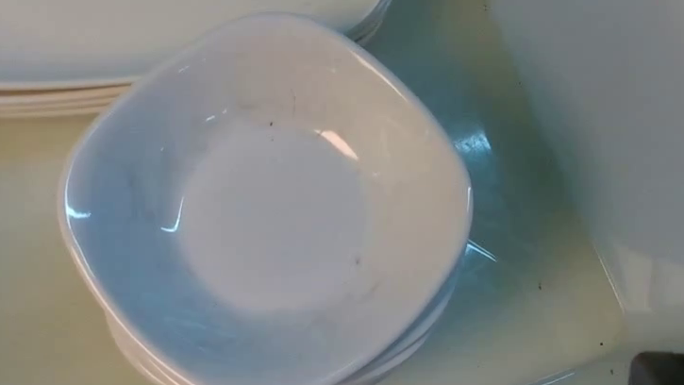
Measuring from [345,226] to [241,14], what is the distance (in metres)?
0.111

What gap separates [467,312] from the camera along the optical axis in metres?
0.368

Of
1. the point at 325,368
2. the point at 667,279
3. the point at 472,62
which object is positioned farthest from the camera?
the point at 472,62

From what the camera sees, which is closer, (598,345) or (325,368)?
(325,368)

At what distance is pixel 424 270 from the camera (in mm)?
292

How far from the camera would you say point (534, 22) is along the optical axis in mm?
371

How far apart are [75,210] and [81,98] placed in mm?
83

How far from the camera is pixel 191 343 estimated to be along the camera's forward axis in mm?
287

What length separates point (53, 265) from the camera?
0.369 m

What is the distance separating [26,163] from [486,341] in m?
0.216

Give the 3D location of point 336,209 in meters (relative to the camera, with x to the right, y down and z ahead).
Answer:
(-0.002, 0.006, 0.316)

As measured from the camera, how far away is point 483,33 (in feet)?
1.336

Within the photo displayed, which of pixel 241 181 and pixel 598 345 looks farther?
pixel 598 345

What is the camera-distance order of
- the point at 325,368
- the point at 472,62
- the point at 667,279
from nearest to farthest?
1. the point at 325,368
2. the point at 667,279
3. the point at 472,62

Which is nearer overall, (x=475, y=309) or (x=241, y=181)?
(x=241, y=181)

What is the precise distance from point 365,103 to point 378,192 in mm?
33

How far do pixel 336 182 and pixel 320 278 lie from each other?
0.121ft

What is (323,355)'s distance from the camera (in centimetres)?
28.7

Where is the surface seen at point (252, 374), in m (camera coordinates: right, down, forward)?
(-0.029, 0.060, 0.283)

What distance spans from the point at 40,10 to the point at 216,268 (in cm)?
14.4

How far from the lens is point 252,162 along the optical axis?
32.1cm

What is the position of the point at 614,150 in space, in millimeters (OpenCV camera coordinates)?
(109, -17, 338)

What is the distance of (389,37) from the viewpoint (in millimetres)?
405
